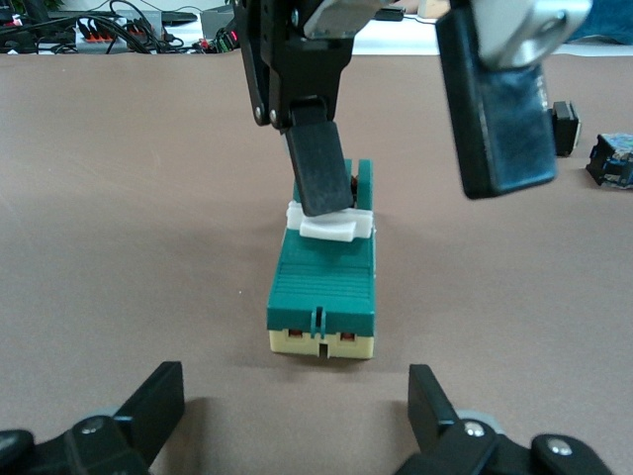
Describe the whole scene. A green and cream device with a white piece across it sits on a brownish-grey surface, with a black robotic finger reaching down onto it from above. Two black gripper fingers show at the bottom edge, and another dark, blocky robot part hangs at the upper right. Cables and equipment are visible in the background, and small dark objects lie off to the right.
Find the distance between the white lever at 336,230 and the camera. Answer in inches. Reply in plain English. I'd estimate 6.8 inches.
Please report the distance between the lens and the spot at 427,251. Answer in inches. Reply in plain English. Estimated at 8.9 inches.
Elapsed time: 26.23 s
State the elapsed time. 26.23 s
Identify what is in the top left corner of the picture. A tangle of black cables
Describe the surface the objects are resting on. They are on a plain, flat brownish-grey surface.
